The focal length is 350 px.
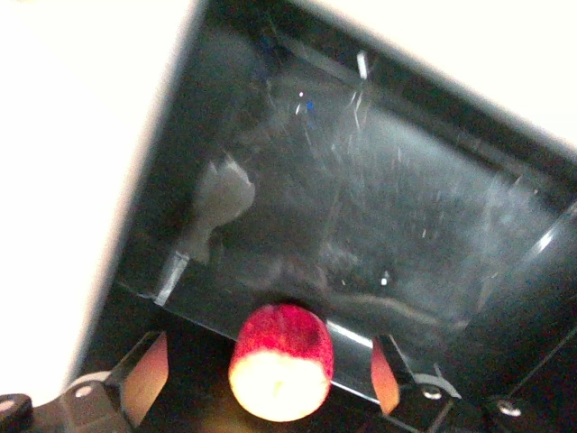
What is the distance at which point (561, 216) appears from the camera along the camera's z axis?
238 mm

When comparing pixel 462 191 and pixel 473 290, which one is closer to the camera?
pixel 462 191

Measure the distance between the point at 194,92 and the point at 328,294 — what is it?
17.4 cm

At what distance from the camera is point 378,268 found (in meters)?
0.262

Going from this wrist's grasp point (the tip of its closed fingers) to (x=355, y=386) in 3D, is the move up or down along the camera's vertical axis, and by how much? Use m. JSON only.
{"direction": "down", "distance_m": 0.083}

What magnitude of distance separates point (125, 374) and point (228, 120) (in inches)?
6.51

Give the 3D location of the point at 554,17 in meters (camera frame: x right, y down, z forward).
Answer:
(0.151, -0.117, 0.200)

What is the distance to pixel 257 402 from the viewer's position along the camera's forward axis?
225mm

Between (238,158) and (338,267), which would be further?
(338,267)

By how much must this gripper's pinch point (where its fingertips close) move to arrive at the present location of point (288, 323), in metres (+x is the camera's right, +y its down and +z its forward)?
(0.008, 0.008, 0.076)

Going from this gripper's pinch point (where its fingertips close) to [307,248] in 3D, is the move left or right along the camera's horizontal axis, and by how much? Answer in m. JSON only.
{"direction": "right", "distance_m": 0.023}

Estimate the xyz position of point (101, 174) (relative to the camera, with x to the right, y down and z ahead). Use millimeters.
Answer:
(-139, -33, 254)

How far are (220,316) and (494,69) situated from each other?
26.1 cm

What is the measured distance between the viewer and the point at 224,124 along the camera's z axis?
0.232m

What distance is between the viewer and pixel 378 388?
0.455ft

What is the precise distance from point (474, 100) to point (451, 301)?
0.483ft

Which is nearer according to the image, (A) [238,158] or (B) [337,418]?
(A) [238,158]

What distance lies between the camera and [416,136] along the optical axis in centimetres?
22.7

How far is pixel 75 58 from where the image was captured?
22.7 cm

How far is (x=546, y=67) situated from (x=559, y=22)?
23 mm

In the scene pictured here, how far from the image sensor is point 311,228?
10.03 inches

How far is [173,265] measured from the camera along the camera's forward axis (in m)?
0.275

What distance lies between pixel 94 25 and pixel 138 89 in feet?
0.147

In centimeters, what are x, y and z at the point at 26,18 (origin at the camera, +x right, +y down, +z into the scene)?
(-16.8, -12.8, 22.1)

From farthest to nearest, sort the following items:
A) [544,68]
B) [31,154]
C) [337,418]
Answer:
1. [337,418]
2. [31,154]
3. [544,68]

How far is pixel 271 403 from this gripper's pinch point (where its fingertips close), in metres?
0.081

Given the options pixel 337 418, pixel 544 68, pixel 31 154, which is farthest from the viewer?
pixel 337 418
